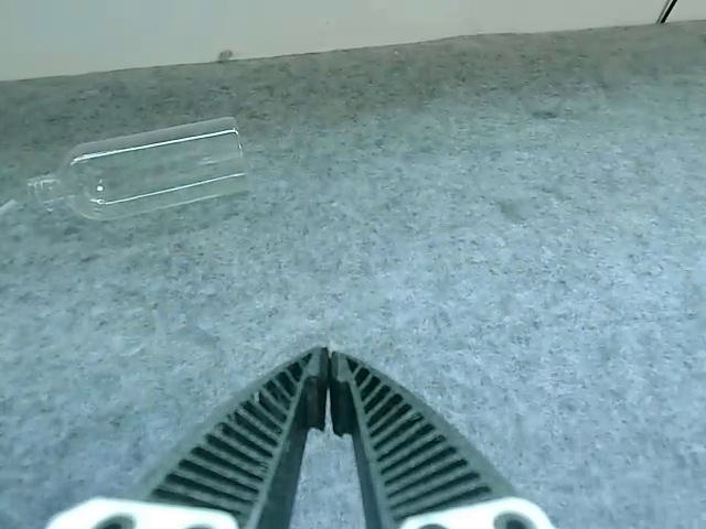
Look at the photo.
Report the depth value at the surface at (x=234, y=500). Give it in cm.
8.1 cm
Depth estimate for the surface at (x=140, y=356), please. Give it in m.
0.218 m
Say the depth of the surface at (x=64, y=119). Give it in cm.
34.2 cm
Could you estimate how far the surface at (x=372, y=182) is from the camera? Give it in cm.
29.7 cm
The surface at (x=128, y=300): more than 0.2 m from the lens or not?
yes
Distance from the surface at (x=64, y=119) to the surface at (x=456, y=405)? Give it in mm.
321 mm
